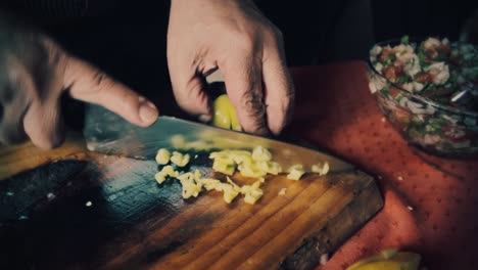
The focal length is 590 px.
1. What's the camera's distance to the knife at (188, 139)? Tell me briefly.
Somewhere near 0.438 metres.
